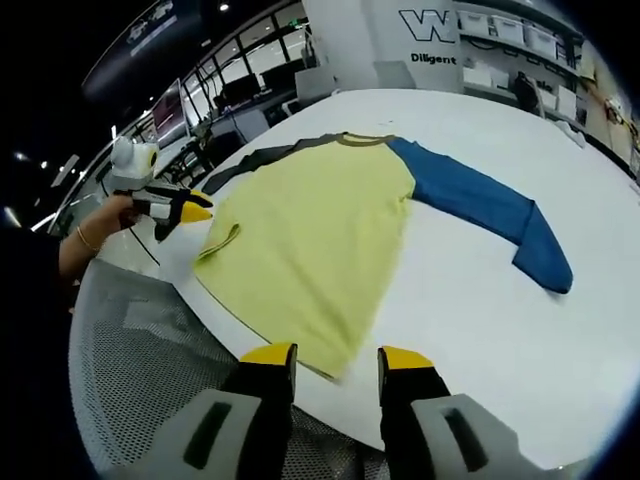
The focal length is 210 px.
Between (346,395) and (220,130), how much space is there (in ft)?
9.680

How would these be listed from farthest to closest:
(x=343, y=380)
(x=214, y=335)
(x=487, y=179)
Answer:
(x=487, y=179)
(x=214, y=335)
(x=343, y=380)

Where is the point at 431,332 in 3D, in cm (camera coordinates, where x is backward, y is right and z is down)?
(-16.0, 8.7, 7.1)

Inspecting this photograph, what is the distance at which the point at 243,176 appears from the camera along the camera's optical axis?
0.461m

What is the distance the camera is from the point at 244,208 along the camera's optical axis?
35.2 cm

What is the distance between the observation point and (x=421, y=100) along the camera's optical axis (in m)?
0.598

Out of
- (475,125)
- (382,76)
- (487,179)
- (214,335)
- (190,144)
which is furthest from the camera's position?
(382,76)

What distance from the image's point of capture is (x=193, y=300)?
0.819ft

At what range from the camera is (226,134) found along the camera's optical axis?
80.25 inches

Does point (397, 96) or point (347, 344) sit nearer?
point (347, 344)

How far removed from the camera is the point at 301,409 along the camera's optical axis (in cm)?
14.5

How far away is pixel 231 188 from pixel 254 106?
1.948 m

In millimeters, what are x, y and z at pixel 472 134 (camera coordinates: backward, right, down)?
(-364, 334, -277)

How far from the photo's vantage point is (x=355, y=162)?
35.4cm

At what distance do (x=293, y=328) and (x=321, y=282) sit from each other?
0.056 metres

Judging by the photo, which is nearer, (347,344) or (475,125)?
(347,344)

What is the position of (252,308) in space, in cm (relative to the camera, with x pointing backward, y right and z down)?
(-21.9, -8.9, 6.5)

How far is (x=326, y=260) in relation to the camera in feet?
0.772

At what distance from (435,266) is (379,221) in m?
0.088

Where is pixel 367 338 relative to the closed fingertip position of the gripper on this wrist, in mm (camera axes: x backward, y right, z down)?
(-45, 20, 22)

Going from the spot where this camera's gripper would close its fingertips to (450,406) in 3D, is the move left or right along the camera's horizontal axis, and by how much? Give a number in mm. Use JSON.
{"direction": "right", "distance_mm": 28}

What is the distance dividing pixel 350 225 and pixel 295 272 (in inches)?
3.48

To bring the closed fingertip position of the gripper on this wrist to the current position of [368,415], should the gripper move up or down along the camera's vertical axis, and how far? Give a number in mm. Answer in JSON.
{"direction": "down", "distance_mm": 76}

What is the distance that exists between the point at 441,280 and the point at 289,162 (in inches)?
14.86

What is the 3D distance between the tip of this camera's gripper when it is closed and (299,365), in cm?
7.7

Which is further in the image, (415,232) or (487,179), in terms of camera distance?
(487,179)

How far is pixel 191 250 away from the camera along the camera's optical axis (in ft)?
1.072
